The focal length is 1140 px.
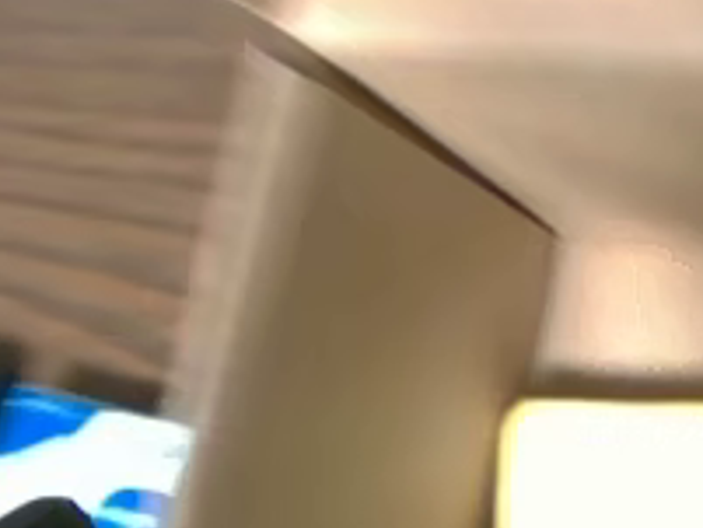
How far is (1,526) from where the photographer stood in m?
0.093

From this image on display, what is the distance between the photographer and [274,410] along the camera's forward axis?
0.537 feet

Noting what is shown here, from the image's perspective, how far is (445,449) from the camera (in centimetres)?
21.1

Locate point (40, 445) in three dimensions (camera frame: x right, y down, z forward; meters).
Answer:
(-0.068, 0.040, 0.276)

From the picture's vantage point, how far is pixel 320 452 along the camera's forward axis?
0.570 feet

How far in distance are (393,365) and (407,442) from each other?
15mm

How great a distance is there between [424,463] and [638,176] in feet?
0.208

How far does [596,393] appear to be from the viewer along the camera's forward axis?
226 millimetres

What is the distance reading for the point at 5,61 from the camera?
0.337 meters

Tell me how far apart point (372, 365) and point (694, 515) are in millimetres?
67

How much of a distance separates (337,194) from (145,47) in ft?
0.514

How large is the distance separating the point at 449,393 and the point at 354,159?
0.055 m

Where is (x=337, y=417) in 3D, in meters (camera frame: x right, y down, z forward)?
(-0.001, 0.023, 0.176)

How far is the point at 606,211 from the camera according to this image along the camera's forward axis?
212mm

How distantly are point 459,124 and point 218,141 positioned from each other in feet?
0.404

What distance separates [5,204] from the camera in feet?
1.059

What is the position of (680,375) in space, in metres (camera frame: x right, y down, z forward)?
(0.065, 0.022, 0.219)

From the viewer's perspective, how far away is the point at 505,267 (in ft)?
0.730
